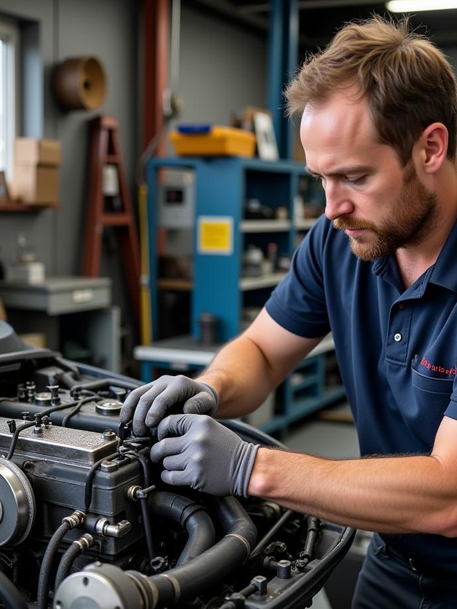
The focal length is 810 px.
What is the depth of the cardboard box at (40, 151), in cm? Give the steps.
Edges: (13, 150), (60, 153)
Actual span ≈ 27.6 cm
Apparent span = √((60 − 13)² + (153 − 150)²) = 47 px
Distance = focal length × actual span ÷ apparent span = 810 × 27.6 ÷ 47 = 475.7 cm
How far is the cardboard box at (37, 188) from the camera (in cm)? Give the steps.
Edges: (9, 185), (59, 185)
Actual span ≈ 29.3 cm
Apparent span = 59 − 9 = 50 px
Distance = focal length × actual span ÷ apparent span = 810 × 29.3 ÷ 50 = 474.7 cm
